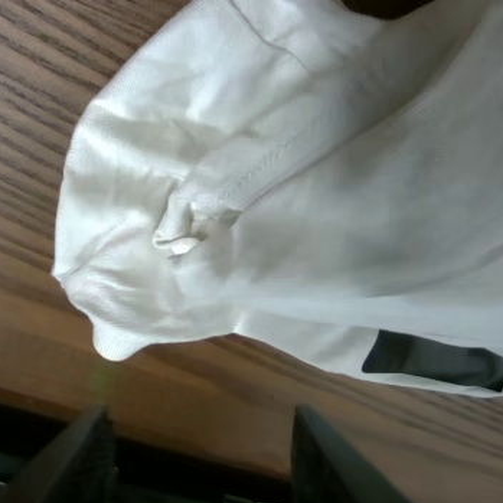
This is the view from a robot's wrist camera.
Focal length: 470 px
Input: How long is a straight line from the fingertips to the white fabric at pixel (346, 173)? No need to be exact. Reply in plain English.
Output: The separation between the fingertips and the white fabric at pixel (346, 173) measures 0.08 m.
